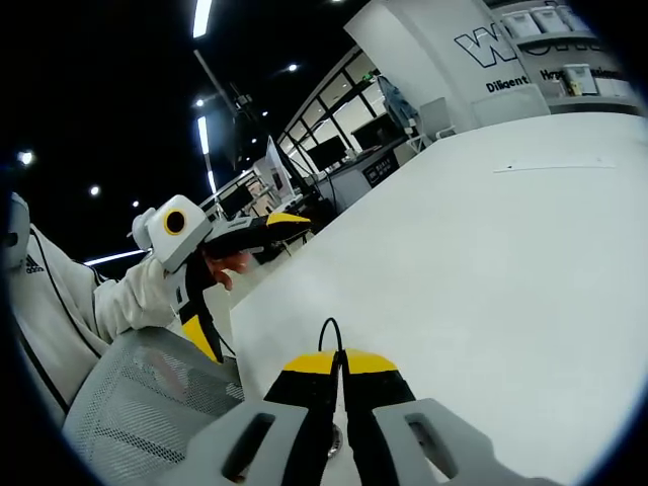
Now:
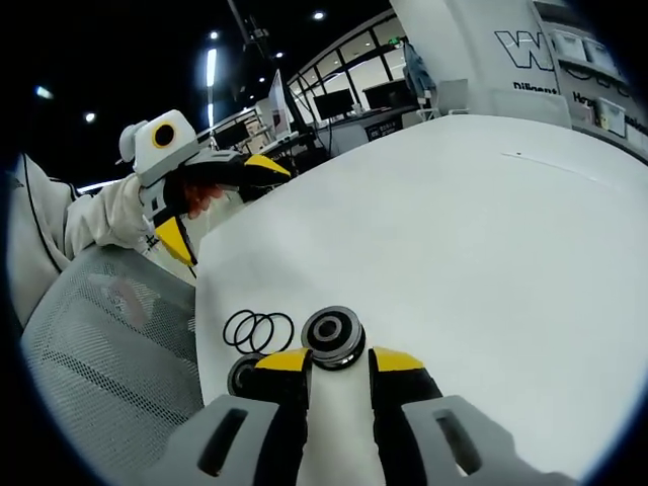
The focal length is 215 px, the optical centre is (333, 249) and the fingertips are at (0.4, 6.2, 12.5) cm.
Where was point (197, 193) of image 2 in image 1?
[223, 264]
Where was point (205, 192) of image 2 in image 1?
[230, 261]
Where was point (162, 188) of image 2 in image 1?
[184, 275]
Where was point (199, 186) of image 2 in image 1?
[224, 257]
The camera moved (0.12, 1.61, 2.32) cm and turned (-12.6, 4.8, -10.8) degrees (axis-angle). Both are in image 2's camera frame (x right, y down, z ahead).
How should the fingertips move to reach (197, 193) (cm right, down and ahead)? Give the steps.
Same point in image 1: (223, 264)
Lens distortion: too large to triangulate
Depth by eye ~ 21.3 cm
Right of the camera ~ -16.1 cm
Down from the camera ~ -6.6 cm
From the fingertips = (right, down, depth) - fingertips = (-16.1, -6.6, 21.3) - (0.4, 6.2, 12.5) = (-16.5, -12.8, 8.8) cm
Would closing now pinch that exact spot? no
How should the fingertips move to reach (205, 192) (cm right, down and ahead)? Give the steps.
Same point in image 1: (230, 261)
Lens distortion: too large to triangulate
Depth by eye ~ 21.6 cm
Right of the camera ~ -15.2 cm
Down from the camera ~ -6.7 cm
From the fingertips = (right, down, depth) - fingertips = (-15.2, -6.7, 21.6) - (0.4, 6.2, 12.5) = (-15.6, -12.9, 9.1) cm
Would closing now pinch that exact spot? no
